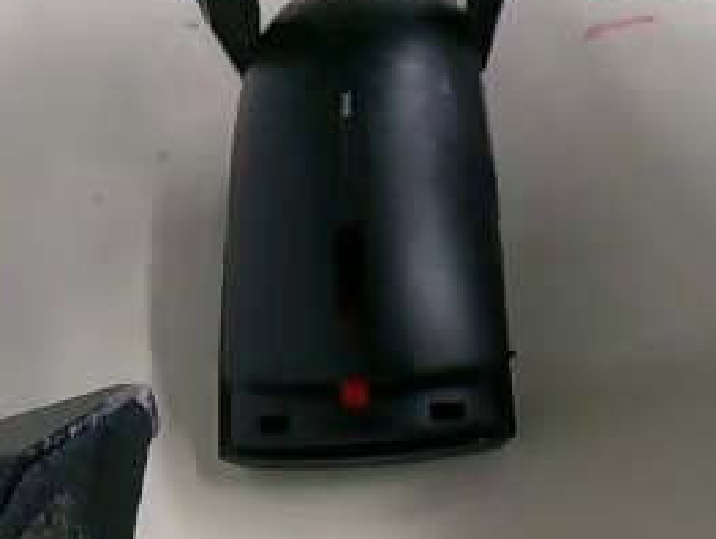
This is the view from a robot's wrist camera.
Prompt: Estimate, in the real 3D scene, the distance from point (428, 442) to point (259, 330).
a) 2.6 inches
b) 0.9 inches
c) 4.5 inches
d) 1.6 inches
Response: d)

Prompt: Tell me if point (404, 447) is farther away than point (85, 420).
a) No
b) Yes
Response: b)

Prompt: Point (586, 289) is how far from point (262, 91)?
a) 4.9 inches
b) 2.3 inches
c) 1.6 inches
d) 3.3 inches
Response: d)

Prompt: Distance of point (259, 330) from the lens?
a) 18.0 inches
b) 1.8 inches
c) 3.8 inches
d) 8.3 inches
Response: d)

Prompt: Estimate how far point (85, 420) lies from point (404, 447) in the physical scene.
a) 1.7 inches
b) 3.3 inches
c) 2.4 inches
d) 4.7 inches
Response: d)

